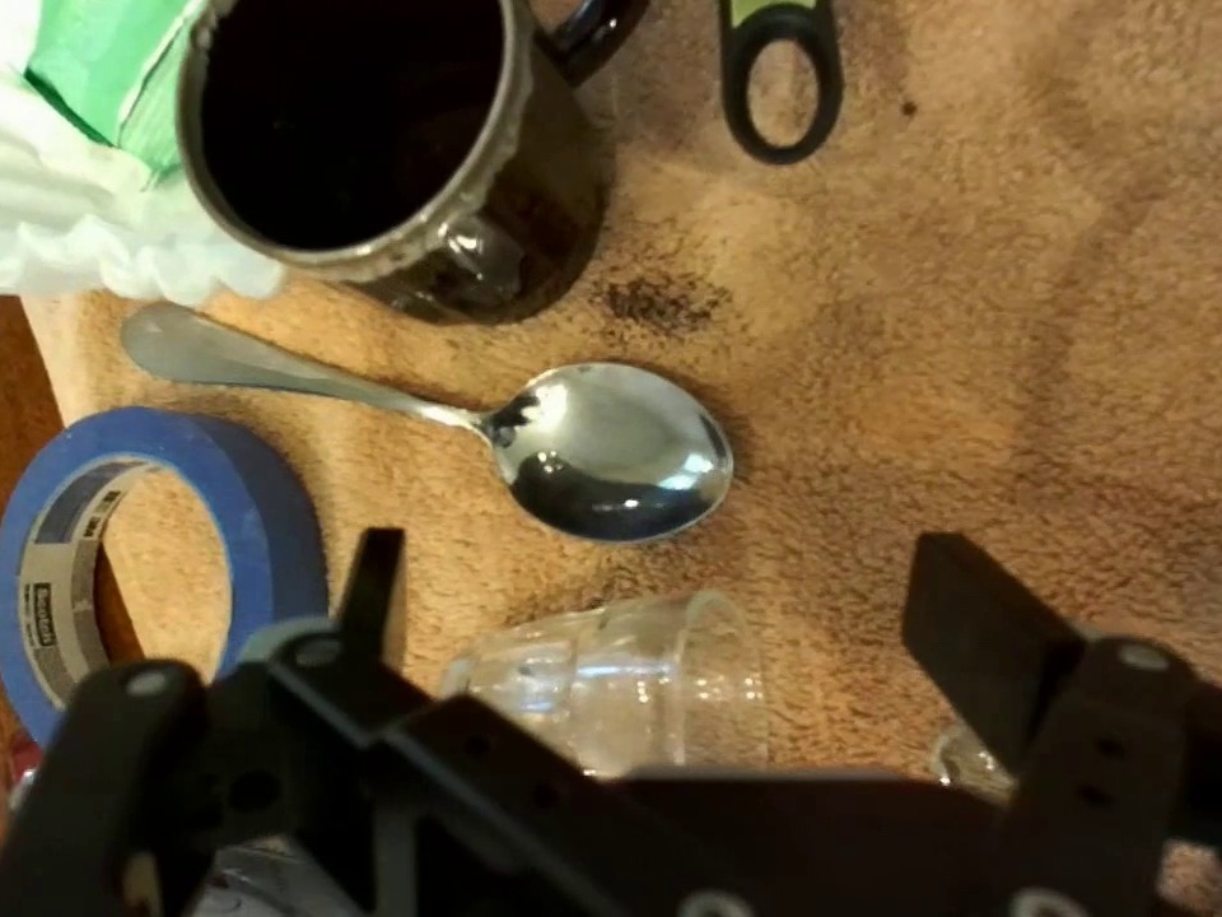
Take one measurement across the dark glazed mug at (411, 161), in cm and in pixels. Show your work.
Physical size ≈ 9.7 cm
Endpoints: (185, 161), (601, 161)
Size in pixels = 601 - 185 = 416 px
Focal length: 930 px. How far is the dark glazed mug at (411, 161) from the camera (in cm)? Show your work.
Depth = focal length × physical size / size in pixels = 930 × 9.7 / 416 = 21.7 cm
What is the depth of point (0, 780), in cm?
31.6
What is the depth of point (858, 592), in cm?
21.1
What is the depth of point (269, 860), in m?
0.265
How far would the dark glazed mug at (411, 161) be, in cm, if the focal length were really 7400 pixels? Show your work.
Depth = focal length × physical size / size in pixels = 7400 × 9.7 / 416 = 172.5 cm
